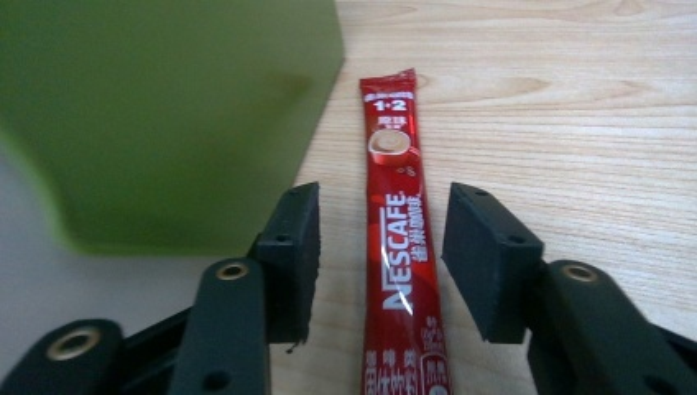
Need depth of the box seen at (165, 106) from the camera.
78 millimetres
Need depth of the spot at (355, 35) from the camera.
201 millimetres
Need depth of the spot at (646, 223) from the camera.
114 millimetres
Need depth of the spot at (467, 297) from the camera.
93 millimetres
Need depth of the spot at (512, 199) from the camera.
127 millimetres
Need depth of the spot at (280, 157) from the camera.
133 millimetres
